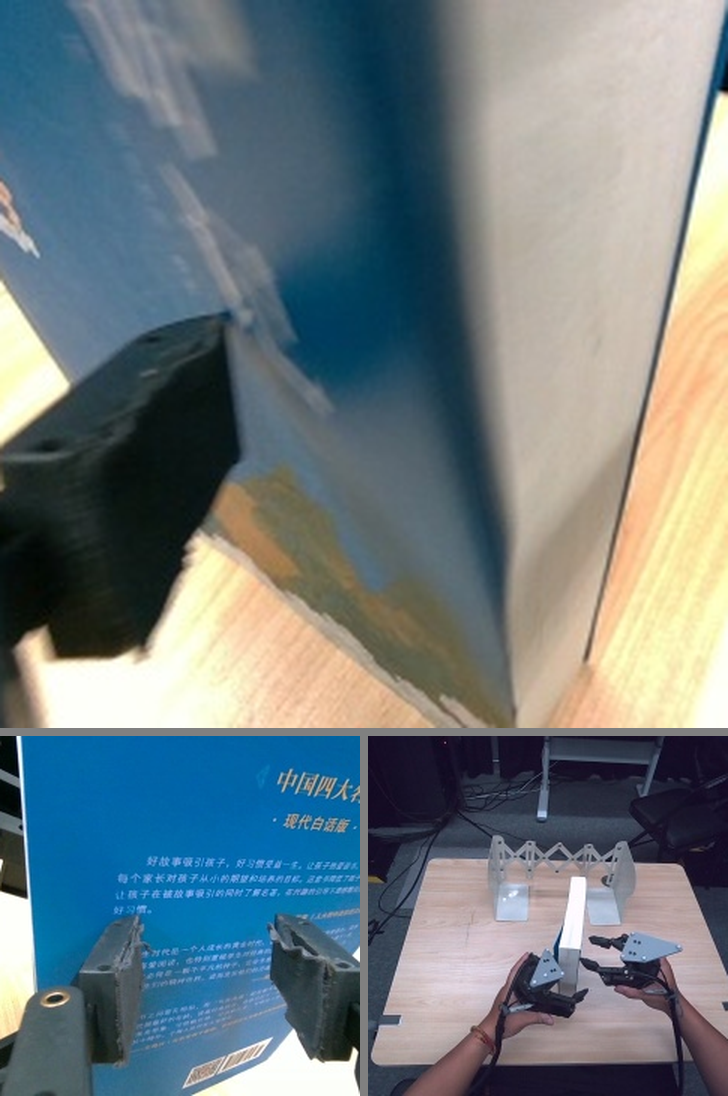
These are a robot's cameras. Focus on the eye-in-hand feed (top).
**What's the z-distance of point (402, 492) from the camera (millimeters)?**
102 millimeters

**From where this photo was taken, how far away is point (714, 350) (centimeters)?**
25.1 centimeters

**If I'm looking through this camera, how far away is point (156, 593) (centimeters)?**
7.7 centimeters

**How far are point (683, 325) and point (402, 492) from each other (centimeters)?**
20.9 centimeters

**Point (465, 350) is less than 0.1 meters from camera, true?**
yes

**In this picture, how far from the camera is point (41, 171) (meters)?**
0.120 meters

